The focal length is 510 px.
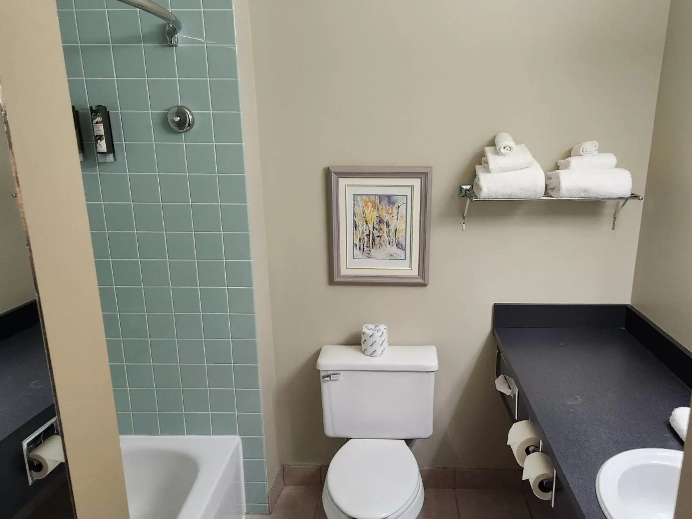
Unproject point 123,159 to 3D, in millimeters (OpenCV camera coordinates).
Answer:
(-821, -368, 1957)

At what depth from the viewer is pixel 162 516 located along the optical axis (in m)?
2.07

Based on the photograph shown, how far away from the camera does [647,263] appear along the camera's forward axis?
6.41ft

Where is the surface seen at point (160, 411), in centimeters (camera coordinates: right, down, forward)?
(-79, 65, 220)

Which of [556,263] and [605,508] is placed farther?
[556,263]

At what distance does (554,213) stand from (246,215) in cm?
123

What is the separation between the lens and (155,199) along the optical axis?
78.1 inches

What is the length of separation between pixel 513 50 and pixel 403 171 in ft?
1.98

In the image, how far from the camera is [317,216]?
7.01 feet

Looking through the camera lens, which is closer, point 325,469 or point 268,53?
point 268,53

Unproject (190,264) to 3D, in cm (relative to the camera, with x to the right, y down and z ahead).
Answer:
(-60, 2, 204)

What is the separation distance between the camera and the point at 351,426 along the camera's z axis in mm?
2142

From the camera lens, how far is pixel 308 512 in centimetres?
228

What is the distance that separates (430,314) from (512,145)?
77 centimetres

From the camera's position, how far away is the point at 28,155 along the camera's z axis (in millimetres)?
615

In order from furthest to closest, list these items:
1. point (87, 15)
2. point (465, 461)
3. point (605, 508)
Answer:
point (465, 461)
point (87, 15)
point (605, 508)

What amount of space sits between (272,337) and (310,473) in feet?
2.35

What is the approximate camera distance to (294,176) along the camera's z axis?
6.90 feet

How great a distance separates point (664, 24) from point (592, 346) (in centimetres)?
123

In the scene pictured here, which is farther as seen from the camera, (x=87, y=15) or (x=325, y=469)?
(x=325, y=469)

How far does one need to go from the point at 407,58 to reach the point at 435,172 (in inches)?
17.4

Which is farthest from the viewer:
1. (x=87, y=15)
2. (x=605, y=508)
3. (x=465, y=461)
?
(x=465, y=461)

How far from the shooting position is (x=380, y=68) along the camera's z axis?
6.48 feet
